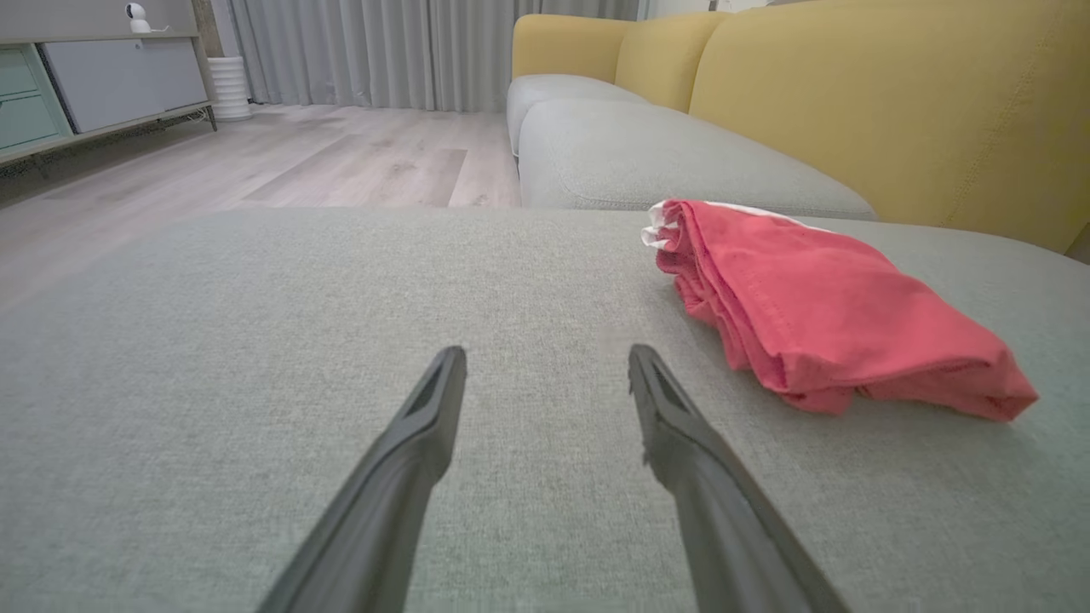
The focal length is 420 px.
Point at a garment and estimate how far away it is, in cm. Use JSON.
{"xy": [817, 306], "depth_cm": 18.8}
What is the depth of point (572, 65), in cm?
248.6
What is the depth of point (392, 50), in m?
3.07
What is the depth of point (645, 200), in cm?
61.7
